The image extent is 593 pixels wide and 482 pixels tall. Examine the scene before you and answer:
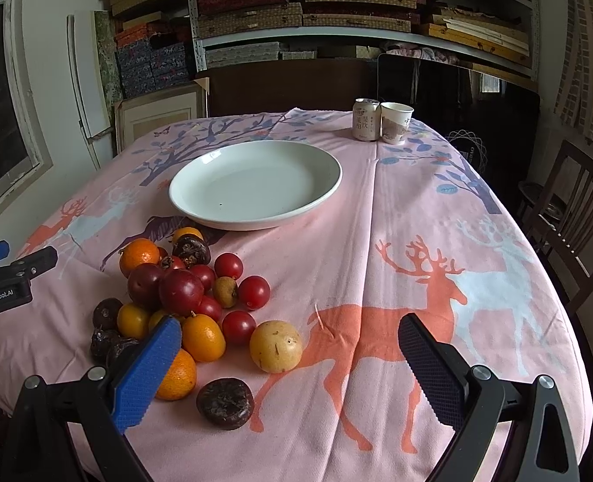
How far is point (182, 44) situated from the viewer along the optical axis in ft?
3.667

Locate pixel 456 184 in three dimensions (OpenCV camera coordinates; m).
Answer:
(0.269, -0.095, 0.387)

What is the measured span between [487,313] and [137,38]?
1.942 metres

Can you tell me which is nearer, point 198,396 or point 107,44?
point 198,396

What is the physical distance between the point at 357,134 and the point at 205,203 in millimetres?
376

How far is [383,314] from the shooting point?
0.229 meters

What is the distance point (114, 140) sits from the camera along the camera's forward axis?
136.3 cm

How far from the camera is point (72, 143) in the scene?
1.031 m

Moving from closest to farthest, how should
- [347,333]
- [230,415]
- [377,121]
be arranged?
[230,415] < [347,333] < [377,121]

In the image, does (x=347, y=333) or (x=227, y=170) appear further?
(x=227, y=170)

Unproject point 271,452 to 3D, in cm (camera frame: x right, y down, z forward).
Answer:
(-1.6, 14.1, 13.8)

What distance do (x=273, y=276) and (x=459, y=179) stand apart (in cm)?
35.9

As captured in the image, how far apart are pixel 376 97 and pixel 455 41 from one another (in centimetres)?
55.4

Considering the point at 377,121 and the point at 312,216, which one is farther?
the point at 377,121

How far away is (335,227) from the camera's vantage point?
33.1cm

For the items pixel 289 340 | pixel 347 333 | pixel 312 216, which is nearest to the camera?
pixel 289 340

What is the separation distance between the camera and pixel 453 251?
28.2cm

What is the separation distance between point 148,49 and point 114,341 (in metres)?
1.721

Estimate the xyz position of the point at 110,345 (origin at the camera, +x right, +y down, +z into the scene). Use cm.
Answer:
(-15.8, 8.9, 17.6)

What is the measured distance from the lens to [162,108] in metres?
1.231

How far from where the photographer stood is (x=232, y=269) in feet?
0.853

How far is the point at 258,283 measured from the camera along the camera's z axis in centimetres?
23.8

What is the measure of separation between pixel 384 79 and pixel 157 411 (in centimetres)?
133.5
